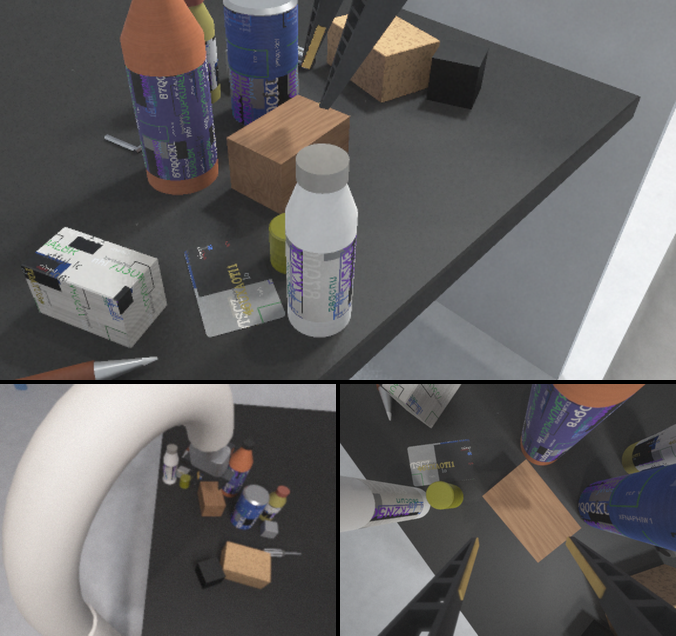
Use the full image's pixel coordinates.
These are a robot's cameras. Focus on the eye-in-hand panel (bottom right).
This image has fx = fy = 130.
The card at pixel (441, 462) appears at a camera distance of 18 cm.
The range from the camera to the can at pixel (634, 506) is 10 cm.
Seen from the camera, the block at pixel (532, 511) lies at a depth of 13 cm.
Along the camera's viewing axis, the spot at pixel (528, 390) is 17 cm out.
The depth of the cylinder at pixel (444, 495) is 15 cm.
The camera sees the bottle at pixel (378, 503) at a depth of 11 cm.
